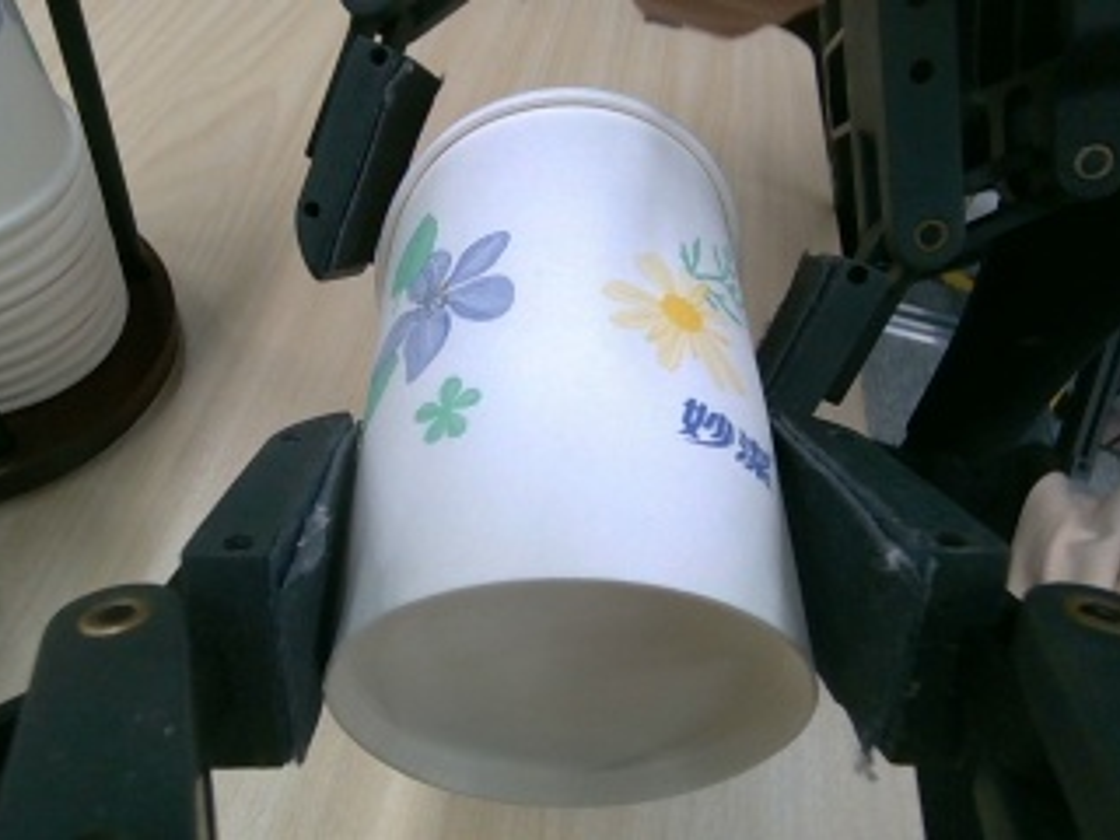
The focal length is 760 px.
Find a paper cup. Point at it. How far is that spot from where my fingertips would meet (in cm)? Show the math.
Where the fingertips would meet: at (551, 470), depth ~ 11.4 cm
Paper cup: at (572, 670), depth ~ 7.4 cm
Ahead = object depth - fingertip depth = 7.4 - 11.4 = -4.0 cm
Right of the fingertips ~ -0.1 cm
Down from the fingertips ~ 1.7 cm
Total distance = sqrt(ahead**2 + right**2 + down**2) = sqrt((-4.0)**2 + (-0.1)**2 + 1.7**2) = 4.3 cm
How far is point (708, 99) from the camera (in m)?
0.372
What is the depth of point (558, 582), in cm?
6.3
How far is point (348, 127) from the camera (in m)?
0.124
